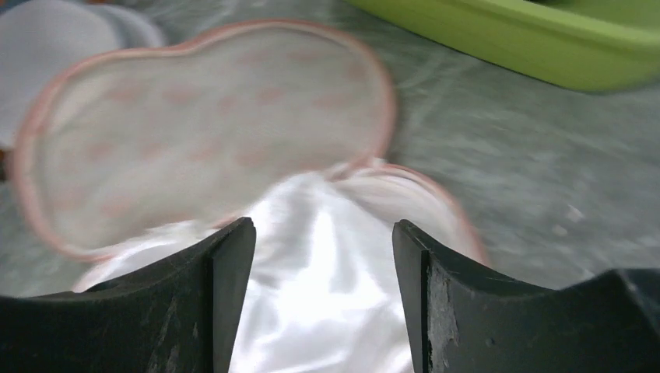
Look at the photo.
Suppose the right side of the image were blacked out. Would the pink edging located at (35, 122) be hidden?
(1) yes
(2) no
2
Which vertical line of a 3x3 composition grid lies farther from the lime-green plastic basin located at (578, 43): left or right?
(1) left
(2) right
1
